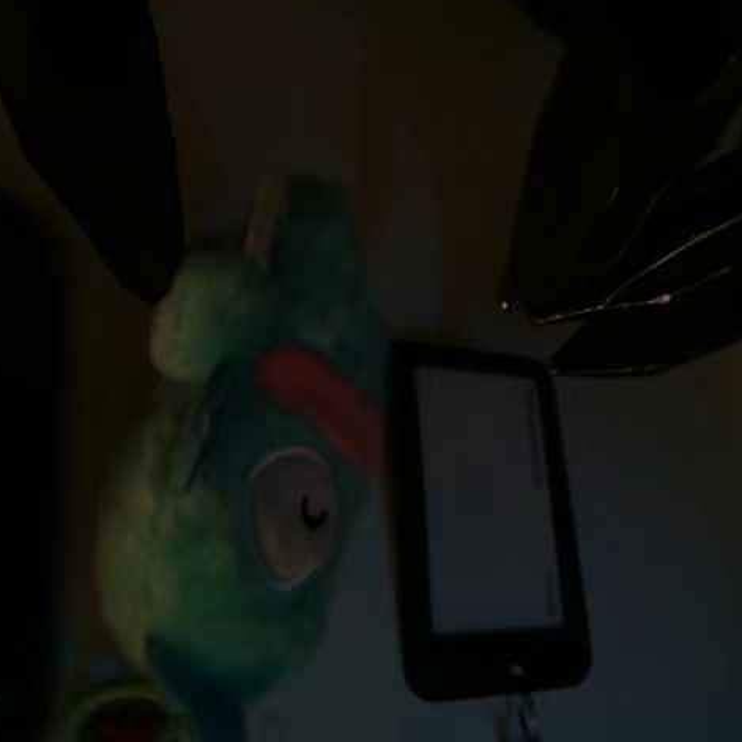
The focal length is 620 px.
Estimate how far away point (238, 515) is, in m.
0.10
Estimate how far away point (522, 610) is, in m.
0.19
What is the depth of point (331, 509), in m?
0.11
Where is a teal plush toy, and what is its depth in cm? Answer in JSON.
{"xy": [244, 482], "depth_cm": 10.1}
